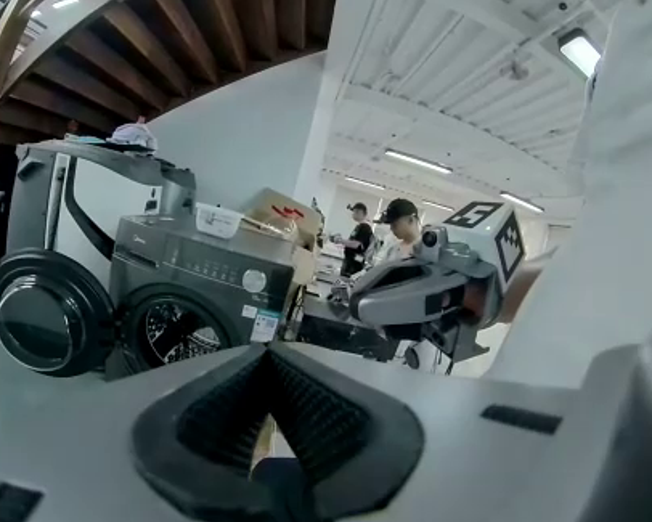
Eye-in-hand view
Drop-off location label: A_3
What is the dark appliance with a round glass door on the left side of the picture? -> A front-loading washing machine.
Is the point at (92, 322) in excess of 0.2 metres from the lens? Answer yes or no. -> yes
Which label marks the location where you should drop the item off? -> The drop-off location is labelled A_3.
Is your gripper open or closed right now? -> It looks mostly closed, with the tips together.
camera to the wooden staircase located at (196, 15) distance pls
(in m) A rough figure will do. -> 0.9 metres
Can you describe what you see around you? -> I see an indoor space with white walls, a white ceiling with strip lights, and dark wooden slats overhead at the upper left. Dark front-loading laundry machines stand on the left, with a white container and a cardboard box nearby. Two people in dark caps are in the background, and a gripper device with black-and-white square markers is on the right.
